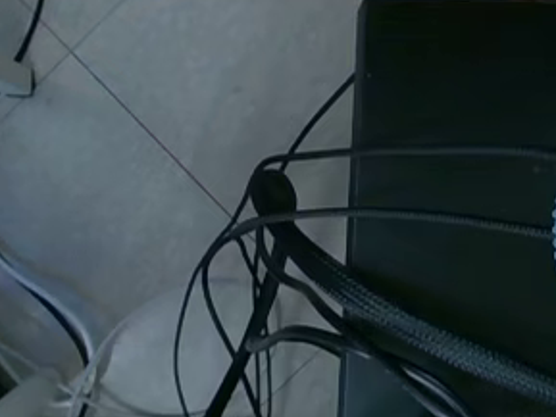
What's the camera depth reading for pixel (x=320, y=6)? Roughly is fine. approx. 907 millimetres
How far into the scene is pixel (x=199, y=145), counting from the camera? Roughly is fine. approx. 910 millimetres
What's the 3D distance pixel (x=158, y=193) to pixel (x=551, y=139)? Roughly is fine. approx. 594 millimetres
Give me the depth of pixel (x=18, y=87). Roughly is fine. approx. 864 millimetres
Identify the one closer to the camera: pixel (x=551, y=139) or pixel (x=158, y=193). pixel (x=551, y=139)
